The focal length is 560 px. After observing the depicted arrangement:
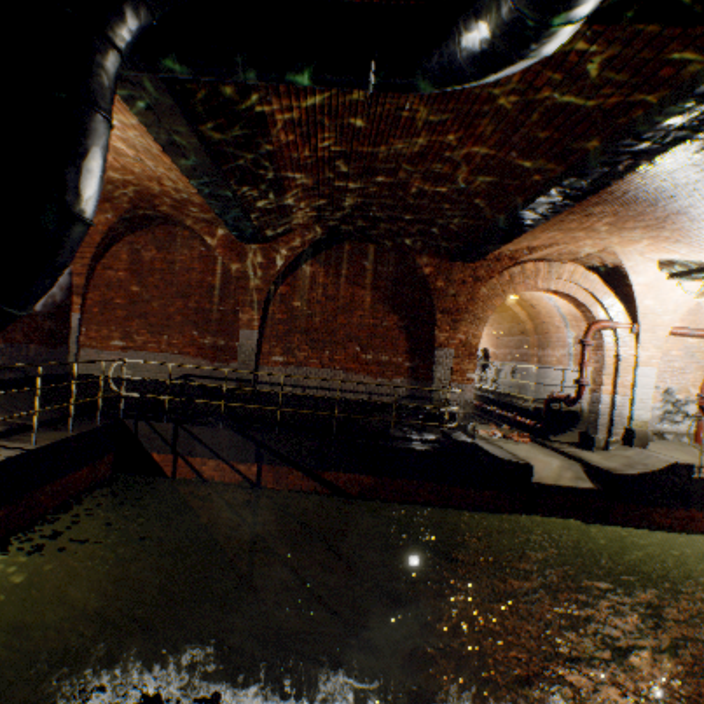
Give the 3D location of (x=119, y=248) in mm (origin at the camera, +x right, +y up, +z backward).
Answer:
(-6134, 2708, -14176)

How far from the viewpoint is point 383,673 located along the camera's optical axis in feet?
38.4

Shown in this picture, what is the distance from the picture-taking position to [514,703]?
11.5 m

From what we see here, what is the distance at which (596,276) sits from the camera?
14656 mm

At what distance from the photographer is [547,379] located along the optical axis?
2014 centimetres

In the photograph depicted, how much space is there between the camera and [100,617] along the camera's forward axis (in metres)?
11.5

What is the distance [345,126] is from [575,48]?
9.68 ft

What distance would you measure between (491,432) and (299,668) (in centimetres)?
922

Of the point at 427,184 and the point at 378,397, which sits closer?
the point at 427,184

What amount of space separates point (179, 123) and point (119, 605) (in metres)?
10.7

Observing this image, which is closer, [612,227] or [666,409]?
[612,227]

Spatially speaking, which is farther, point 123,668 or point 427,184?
point 123,668

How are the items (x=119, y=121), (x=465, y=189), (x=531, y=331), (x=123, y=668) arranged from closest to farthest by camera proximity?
(x=119, y=121)
(x=465, y=189)
(x=123, y=668)
(x=531, y=331)

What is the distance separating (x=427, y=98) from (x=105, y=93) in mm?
4380

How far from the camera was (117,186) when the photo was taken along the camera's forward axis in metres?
10.7

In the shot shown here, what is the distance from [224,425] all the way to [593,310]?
9673 mm

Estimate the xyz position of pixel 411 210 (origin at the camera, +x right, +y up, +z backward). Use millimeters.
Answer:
(1066, 2671, -10722)

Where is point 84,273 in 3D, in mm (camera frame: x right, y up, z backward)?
(-6884, 2020, -13761)

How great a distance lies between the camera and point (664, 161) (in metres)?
6.99

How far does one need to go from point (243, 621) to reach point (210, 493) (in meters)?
3.28

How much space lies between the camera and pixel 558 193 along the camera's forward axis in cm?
762

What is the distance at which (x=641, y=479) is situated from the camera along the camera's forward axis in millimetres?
12493

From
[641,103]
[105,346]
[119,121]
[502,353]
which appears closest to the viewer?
[641,103]
